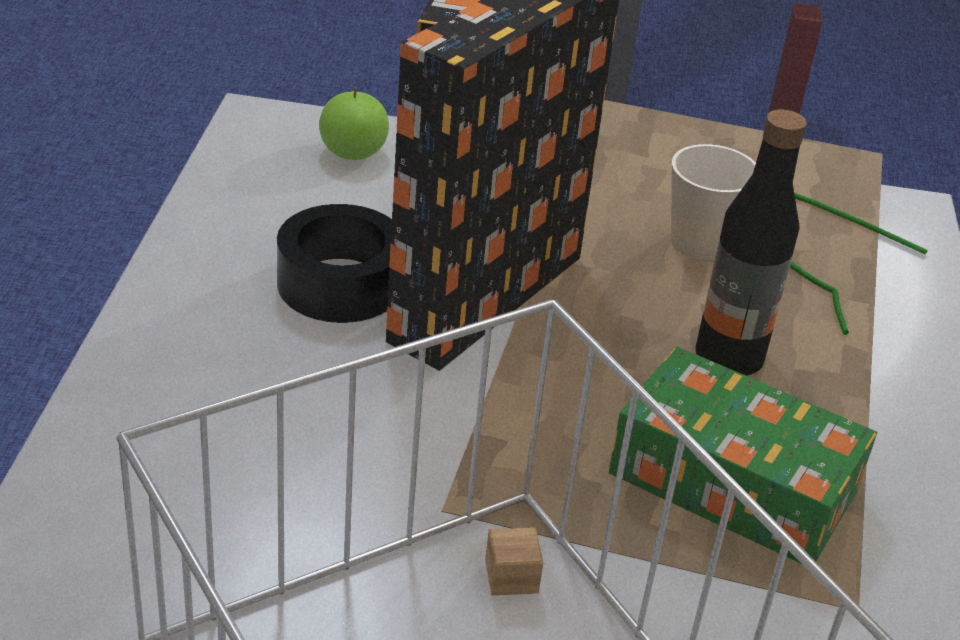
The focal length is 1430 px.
3D dist the cup located at <703, 203> to the cube located at <513, 561>: 0.45 m.
camera depth of the cube located at <513, 561>: 0.98 m.
distance camera to the point at <836, 26>: 3.73 m.
farther of the point at <393, 92> and the bottle located at <754, 253>: The point at <393, 92>.
range to the cup located at <703, 203>: 1.29 m.
distance from camera to the point at <410, 526>: 1.01 m.
greater camera distance (the point at <468, 110>, the point at <40, 81>): The point at <40, 81>.
the point at <485, 96> z distance from camera: 1.05 m.
